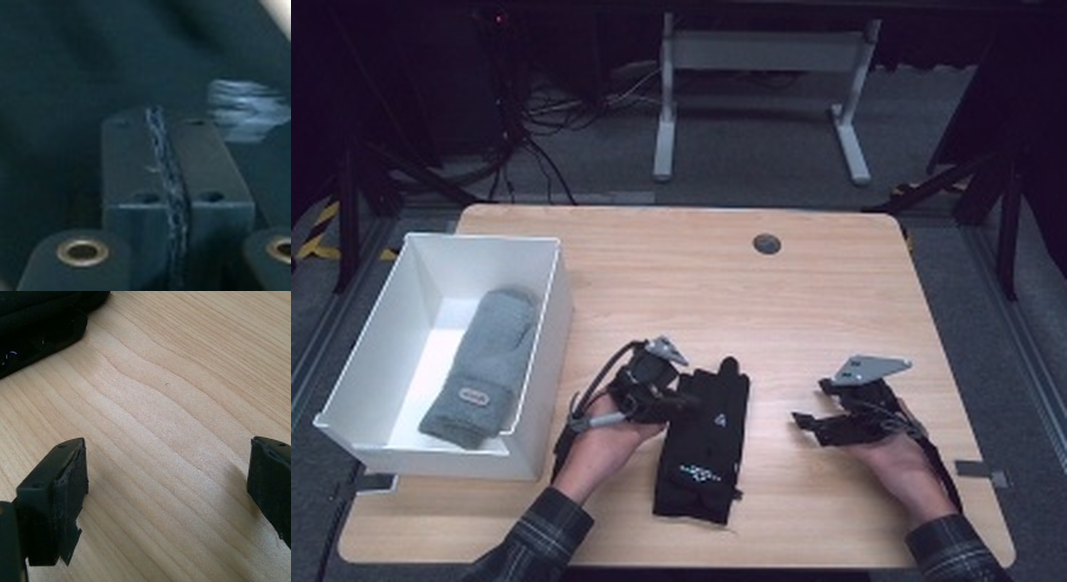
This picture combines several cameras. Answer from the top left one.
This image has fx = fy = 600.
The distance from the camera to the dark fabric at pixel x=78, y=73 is 14 centimeters.
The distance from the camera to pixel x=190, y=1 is 16 centimeters.
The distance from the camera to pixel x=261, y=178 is 14 centimeters.
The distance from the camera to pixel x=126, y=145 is 10 centimeters.
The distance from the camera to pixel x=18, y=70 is 13 centimeters.
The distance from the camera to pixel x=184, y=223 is 9 centimeters.
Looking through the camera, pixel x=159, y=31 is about 16 centimeters away.
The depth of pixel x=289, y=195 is 14 centimeters.
